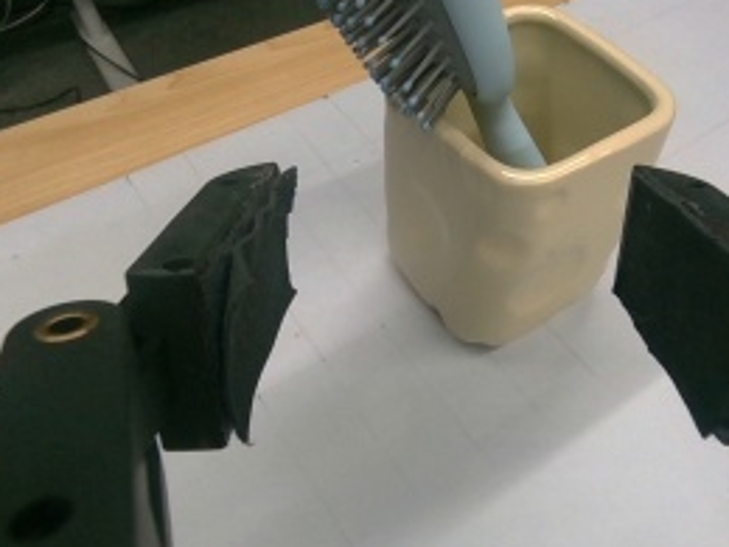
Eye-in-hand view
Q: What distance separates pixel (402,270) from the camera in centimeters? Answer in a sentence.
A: From where the picture was taken, pixel (402,270) is about 27.7 centimeters away.
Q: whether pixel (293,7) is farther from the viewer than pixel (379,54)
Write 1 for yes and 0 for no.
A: 1
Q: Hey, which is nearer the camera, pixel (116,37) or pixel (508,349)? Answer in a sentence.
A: When pixel (116,37) and pixel (508,349) are compared by distance to the camera, the closer is pixel (508,349).
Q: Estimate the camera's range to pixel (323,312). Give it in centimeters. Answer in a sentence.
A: The distance between the lens and pixel (323,312) is 27.7 centimeters.
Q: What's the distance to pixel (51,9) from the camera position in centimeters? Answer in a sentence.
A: The z-distance from the camera to pixel (51,9) is 165.2 centimeters.
